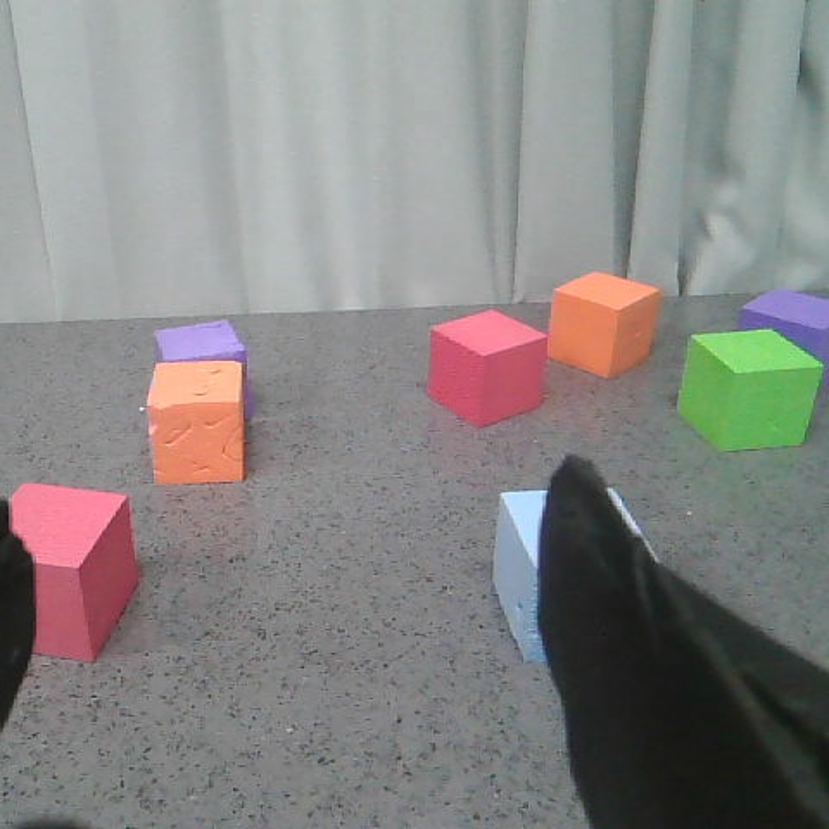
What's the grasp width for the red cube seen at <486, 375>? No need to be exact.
around 83mm

